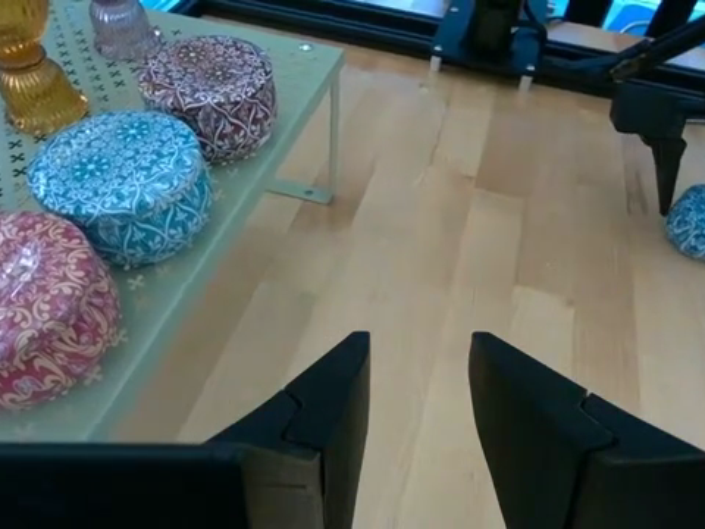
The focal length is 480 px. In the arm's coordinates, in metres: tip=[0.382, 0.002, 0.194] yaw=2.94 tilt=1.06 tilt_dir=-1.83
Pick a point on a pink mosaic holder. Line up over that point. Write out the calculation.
Pink mosaic holder: at (9, 299)
Spot straight below the gripper: below the image
Error right in the image ≈ -0.118 m
Error up in the image ≈ 0.029 m
Image right, in the arm's axes = (cos(yaw), sin(yaw)) = (cos(2.94), sin(2.94)) = (-0.980, 0.200)
Image up, in the arm's axes = (-sin(yaw), cos(yaw)) = (-0.200, -0.980)
Move = error right × image right + error up × image up = -0.118 × (-0.980, 0.200) + 0.029 × (-0.200, -0.980) = (0.110, -0.052) m
Goal = tip + move = (0.382, 0.002) + (0.110, -0.052) = (0.492, -0.050) m
Distance to move = √(0.110² + (-0.052)²) = 0.122 m
Lined up before moving (within 0.02 m)? 0.122 ≥ 0.02, so no
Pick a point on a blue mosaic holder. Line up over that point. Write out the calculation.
Blue mosaic holder: at (116, 175)
Spot straight below the gripper: below the image
Error right in the image ≈ -0.104 m
Error up in the image ≈ 0.084 m
Image right, in the arm's axes = (cos(yaw), sin(yaw)) = (cos(2.94), sin(2.94)) = (-0.980, 0.200)
Image up, in the arm's axes = (-sin(yaw), cos(yaw)) = (-0.200, -0.980)
Move = error right × image right + error up × image up = -0.104 × (-0.980, 0.200) + 0.084 × (-0.200, -0.980) = (0.085, -0.103) m
Goal = tip + move = (0.382, 0.002) + (0.085, -0.103) = (0.467, -0.101) m
Distance to move = √(0.085² + (-0.103)²) = 0.134 m
Lined up before moving (within 0.02 m)? 0.134 ≥ 0.02, so no
